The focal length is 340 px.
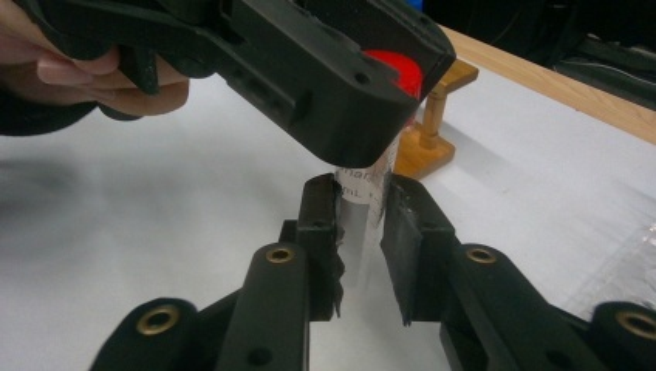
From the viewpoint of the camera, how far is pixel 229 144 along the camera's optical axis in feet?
1.049

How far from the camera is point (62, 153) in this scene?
0.317 metres

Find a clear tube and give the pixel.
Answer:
(364, 209)

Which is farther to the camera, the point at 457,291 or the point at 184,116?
the point at 184,116

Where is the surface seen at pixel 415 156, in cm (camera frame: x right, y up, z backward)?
(7.2, 2.3, -27.5)

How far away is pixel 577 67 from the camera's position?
1.592m

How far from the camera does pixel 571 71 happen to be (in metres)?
1.566

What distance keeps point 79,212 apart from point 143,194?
0.158 feet

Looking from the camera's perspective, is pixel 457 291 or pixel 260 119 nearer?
pixel 457 291

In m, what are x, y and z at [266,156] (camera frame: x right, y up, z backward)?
(-0.055, 0.025, -0.305)

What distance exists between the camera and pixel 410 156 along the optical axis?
0.905 feet

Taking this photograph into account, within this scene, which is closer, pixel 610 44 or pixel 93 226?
pixel 93 226

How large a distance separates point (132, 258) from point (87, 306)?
38 millimetres

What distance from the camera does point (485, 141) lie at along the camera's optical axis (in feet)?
1.016

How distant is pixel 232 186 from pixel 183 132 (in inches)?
3.98

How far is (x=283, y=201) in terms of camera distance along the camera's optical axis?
0.267 m

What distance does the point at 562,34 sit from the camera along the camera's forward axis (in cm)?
135.1

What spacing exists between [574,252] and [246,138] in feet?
0.919
